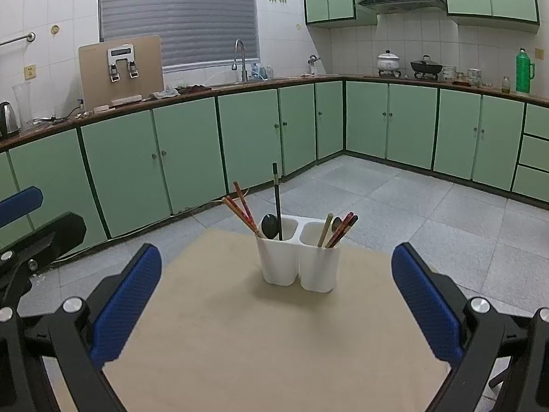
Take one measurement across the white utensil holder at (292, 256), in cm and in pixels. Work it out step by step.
Physical size ≈ 14.0 cm
Edge pixels: (258, 247), (338, 258)
Size in pixels = √((338 − 258)² + (258 − 247)²) = 81 px
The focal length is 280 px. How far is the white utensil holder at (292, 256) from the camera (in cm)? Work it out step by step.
Depth = focal length × physical size ÷ size in pixels = 280 × 14.0 ÷ 81 = 48.4 cm
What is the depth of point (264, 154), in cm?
205.3
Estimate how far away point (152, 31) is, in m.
1.78
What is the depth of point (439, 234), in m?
1.39
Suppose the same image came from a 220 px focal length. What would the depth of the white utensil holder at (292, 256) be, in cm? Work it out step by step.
Depth = focal length × physical size ÷ size in pixels = 220 × 14.0 ÷ 81 = 38.0 cm
